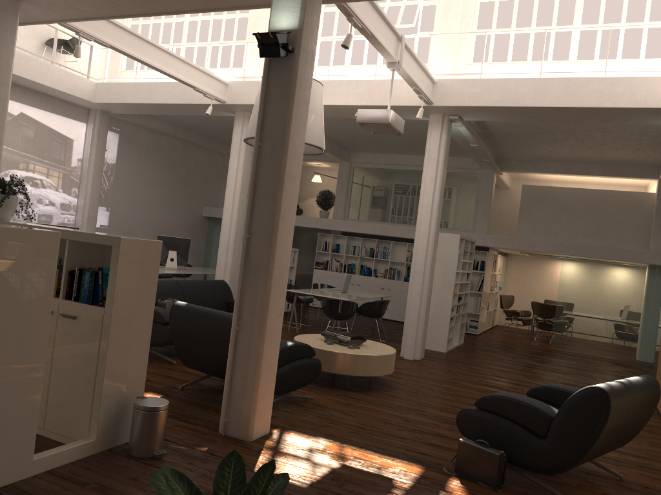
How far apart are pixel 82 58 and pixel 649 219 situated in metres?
16.1

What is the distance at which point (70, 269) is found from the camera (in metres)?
5.33

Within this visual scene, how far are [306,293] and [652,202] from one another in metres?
10.3

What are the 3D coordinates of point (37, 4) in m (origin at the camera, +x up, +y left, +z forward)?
(3.48, 4.19, 8.18)

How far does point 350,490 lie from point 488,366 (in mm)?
7632

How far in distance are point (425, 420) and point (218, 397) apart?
2.64 m

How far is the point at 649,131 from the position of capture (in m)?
12.1

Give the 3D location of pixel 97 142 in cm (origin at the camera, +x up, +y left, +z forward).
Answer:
(284, 632, 1551)

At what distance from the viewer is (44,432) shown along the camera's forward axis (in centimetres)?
527

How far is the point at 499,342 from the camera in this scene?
627 inches

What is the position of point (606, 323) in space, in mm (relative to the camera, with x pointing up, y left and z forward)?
(-2048, -7451, 15457)

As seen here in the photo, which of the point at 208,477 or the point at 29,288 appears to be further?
the point at 208,477

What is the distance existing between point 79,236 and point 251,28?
10.3m

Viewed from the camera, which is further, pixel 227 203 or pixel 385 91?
pixel 227 203

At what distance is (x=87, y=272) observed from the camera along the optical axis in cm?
518

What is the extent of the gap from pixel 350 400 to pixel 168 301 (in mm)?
3649

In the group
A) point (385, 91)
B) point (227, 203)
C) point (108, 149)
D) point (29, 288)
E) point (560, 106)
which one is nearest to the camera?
point (29, 288)

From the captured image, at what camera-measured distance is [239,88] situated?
12754mm

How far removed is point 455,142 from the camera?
618 inches

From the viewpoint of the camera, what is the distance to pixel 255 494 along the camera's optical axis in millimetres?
2880

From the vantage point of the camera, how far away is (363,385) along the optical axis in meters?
8.84

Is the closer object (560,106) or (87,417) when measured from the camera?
(87,417)

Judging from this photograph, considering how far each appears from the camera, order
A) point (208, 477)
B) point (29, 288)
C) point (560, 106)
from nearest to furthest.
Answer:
point (29, 288) → point (208, 477) → point (560, 106)
